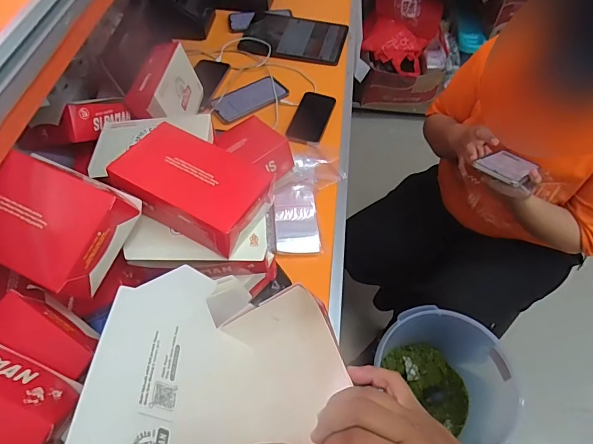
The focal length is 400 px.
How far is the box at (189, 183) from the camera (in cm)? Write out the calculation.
Opposite edges: (126, 150), (253, 218)
Actual span across the view ≈ 18.5 cm
Span in the image = sqrt((253 - 126)^2 + (218 - 150)^2) = 144 px
Depth = focal length * actual span / span in the image = 400 * 18.5 / 144 = 51.4 cm
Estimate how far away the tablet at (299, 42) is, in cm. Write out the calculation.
Opposite edges: (245, 31), (343, 47)
Actual span across the view ≈ 25.0 cm
Span in the image = sqrt((343 - 245)^2 + (47 - 31)^2) = 99 px
Depth = focal length * actual span / span in the image = 400 * 25.0 / 99 = 101.0 cm
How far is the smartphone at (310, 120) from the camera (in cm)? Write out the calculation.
Opposite edges: (321, 94), (301, 142)
Actual span across the view ≈ 11.0 cm
Span in the image = sqrt((321 - 301)^2 + (142 - 94)^2) = 52 px
Depth = focal length * actual span / span in the image = 400 * 11.0 / 52 = 84.6 cm
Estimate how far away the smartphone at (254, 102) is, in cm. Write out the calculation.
Opposite edges: (216, 115), (281, 83)
Actual span across the view ≈ 15.8 cm
Span in the image = sqrt((281 - 216)^2 + (115 - 83)^2) = 72 px
Depth = focal length * actual span / span in the image = 400 * 15.8 / 72 = 87.8 cm
